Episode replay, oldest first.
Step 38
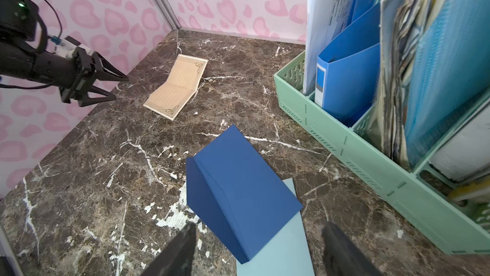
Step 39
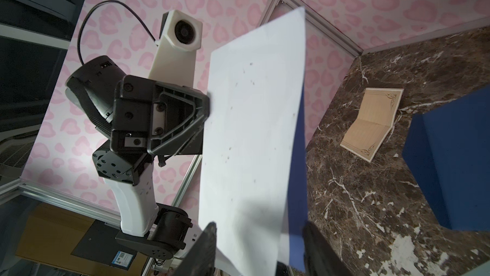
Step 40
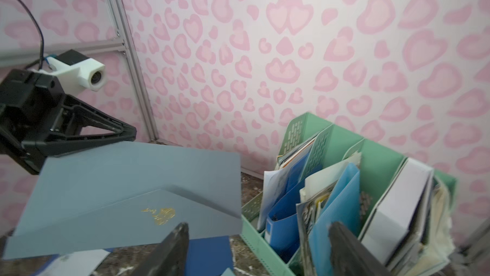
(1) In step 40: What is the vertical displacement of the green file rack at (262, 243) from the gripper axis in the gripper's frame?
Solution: 318 mm down
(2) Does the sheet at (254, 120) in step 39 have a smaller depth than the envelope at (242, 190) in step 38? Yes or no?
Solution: yes
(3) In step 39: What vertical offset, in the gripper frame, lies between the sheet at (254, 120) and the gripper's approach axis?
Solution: 45 mm up
